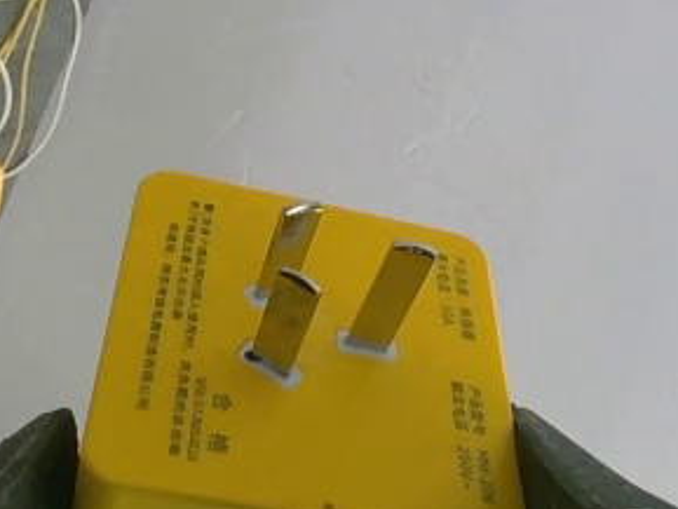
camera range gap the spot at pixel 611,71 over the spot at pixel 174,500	27.6 inches
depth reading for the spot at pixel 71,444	5.3 inches
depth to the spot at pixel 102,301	29.9 inches
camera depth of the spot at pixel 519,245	31.0 inches
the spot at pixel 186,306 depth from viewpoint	5.0 inches
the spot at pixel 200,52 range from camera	31.1 inches
